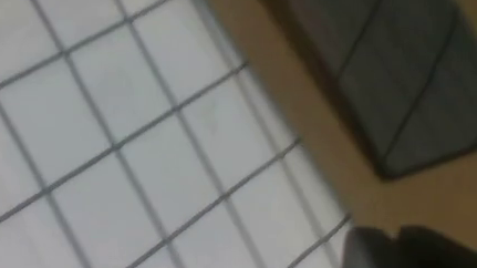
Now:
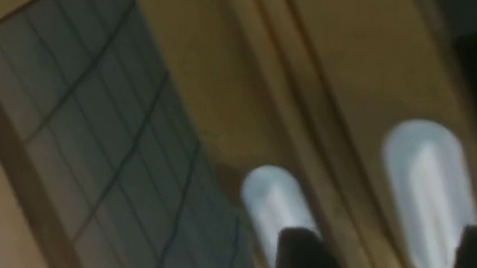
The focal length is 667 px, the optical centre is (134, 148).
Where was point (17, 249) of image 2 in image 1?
[238, 4]
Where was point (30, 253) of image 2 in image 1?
[248, 3]
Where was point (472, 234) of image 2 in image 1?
on the gripper
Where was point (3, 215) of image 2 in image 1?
out of view
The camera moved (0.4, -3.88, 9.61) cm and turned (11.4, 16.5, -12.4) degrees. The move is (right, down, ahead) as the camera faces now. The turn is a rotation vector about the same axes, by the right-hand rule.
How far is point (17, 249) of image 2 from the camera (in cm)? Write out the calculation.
Match in image 1: (238, 4)
Lens distortion: small
With the camera's turn undone = (238, 4) rotated by (-11.4, -16.5, 12.4) degrees = (59, 144)
Disparity in y = 144 − 249 = -105 px
Pixels from centre = 144 − 148 = -4 px
Depth = (focal length × move down − pixels from centre × move ahead) ÷ disparity = (667 × (-3.88) − (-4) × 9.61) ÷ (-105) = (-2587.96 − (-38.44)) ÷ (-105) = -2549.52 ÷ (-105) = 24.3 cm
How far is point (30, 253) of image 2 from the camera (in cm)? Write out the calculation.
Match in image 1: (248, 3)
Lens distortion: small
With the camera's turn undone = (248, 3) rotated by (-11.4, -16.5, 12.4) degrees = (68, 145)
Disparity in y = 145 − 253 = -108 px
Pixels from centre = 145 − 148 = -3 px
Depth = (focal length × move down − pixels from centre × move ahead) ÷ disparity = (667 × (-3.88) − (-3) × 9.61) ÷ (-108) = (-2587.96 − (-28.83)) ÷ (-108) = -2559.13 ÷ (-108) = 23.7 cm
